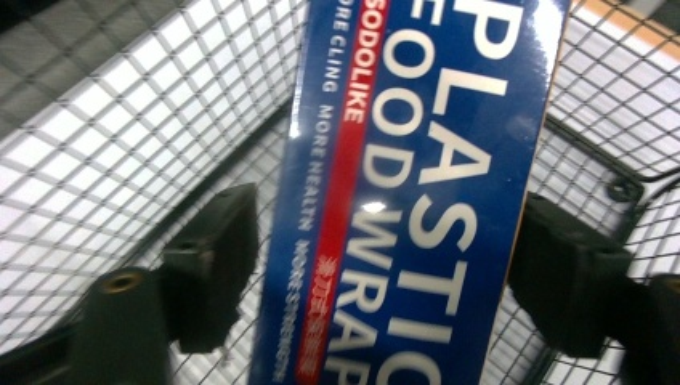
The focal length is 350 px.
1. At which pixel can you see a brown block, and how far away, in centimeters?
not in the image
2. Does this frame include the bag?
no
